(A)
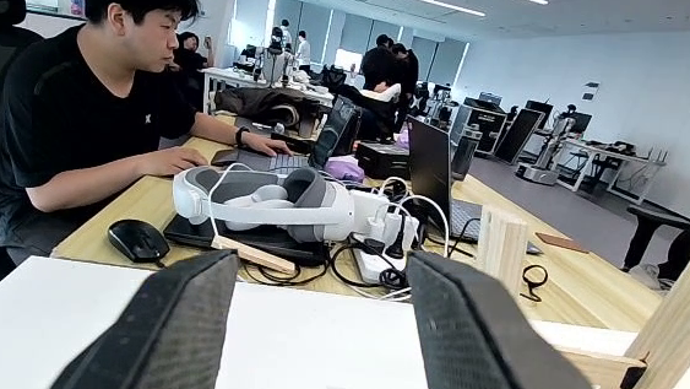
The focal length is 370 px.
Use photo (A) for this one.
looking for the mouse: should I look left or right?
left
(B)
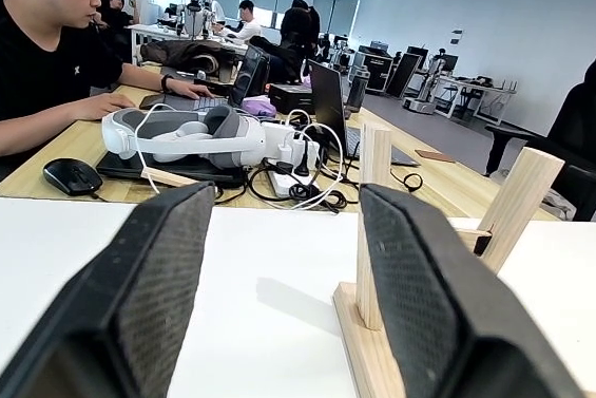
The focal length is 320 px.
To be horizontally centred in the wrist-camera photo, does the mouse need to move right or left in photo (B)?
right
